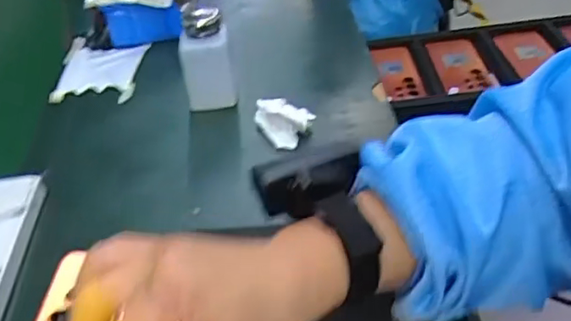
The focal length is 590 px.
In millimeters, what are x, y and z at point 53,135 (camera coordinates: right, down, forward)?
(-246, -28, 625)

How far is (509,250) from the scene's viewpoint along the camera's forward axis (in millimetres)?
348

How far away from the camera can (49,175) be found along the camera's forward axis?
1.878ft

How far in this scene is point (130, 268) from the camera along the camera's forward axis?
305 mm

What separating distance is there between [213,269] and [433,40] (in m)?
0.85

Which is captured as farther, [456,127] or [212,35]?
[212,35]

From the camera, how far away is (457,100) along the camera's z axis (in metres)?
0.89

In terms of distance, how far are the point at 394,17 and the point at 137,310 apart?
3.421ft

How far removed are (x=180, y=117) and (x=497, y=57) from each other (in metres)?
0.61

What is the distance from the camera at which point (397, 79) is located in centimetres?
96.8

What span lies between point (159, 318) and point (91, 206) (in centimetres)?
29.4

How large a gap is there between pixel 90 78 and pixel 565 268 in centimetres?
57.0

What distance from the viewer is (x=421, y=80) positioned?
3.161ft

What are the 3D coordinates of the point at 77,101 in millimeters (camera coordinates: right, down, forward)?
(-246, -71, 693)

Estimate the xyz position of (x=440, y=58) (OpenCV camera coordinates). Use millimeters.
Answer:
(275, -184, 1042)

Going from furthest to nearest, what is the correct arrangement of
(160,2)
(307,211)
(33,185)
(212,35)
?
(160,2) → (212,35) → (33,185) → (307,211)

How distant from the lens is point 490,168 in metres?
0.34

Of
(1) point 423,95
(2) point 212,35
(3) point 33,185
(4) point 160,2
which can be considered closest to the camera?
(3) point 33,185

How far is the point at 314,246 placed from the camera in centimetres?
33.0

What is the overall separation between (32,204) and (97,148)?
110 millimetres

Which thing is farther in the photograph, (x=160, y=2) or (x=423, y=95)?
(x=423, y=95)

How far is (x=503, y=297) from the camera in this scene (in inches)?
14.10
